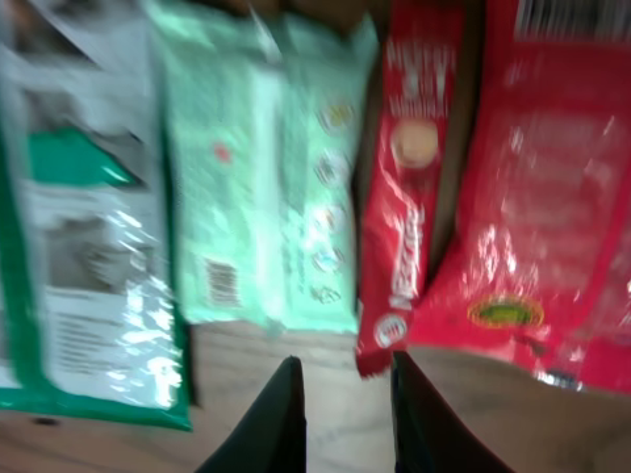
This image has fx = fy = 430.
If the arm was aimed at the barcode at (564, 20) but stopped at the red packet at (426, 25), on which side of its target did it miss, left or right?
A: left B: right
A: left
If the photo were rotated 180 degrees, would the barcode be to the left or right of the red packet at (426, 25)?
A: left B: right
A: left
